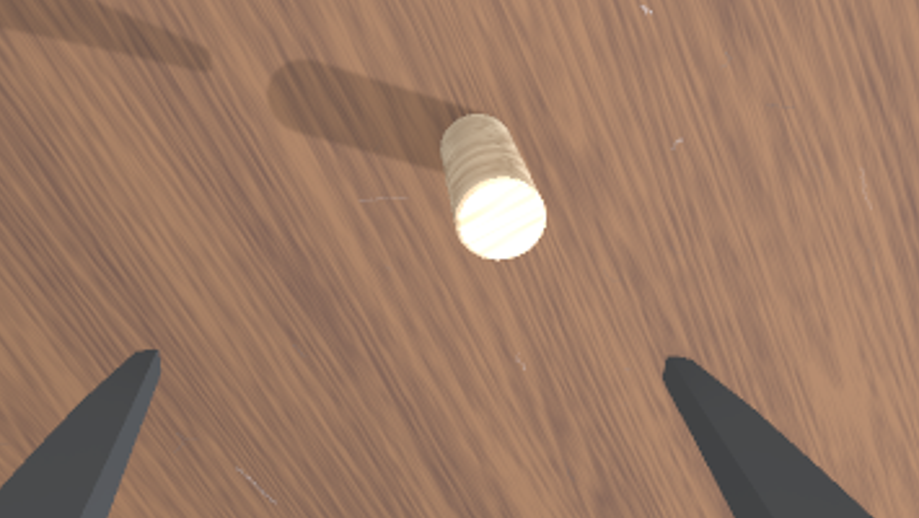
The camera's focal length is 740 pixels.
**Question:** What left-right shift would put the TCP in line with the cylinder at 490,190?
**Answer:** Right: 2.3 cm

**Question:** If you want to line up with point 718,498, is it a left or a right move?
**Answer:** Right

**Question:** What forward advance puts the fingertips level with point 770,213?
**Answer:** Roughly 10.9 cm

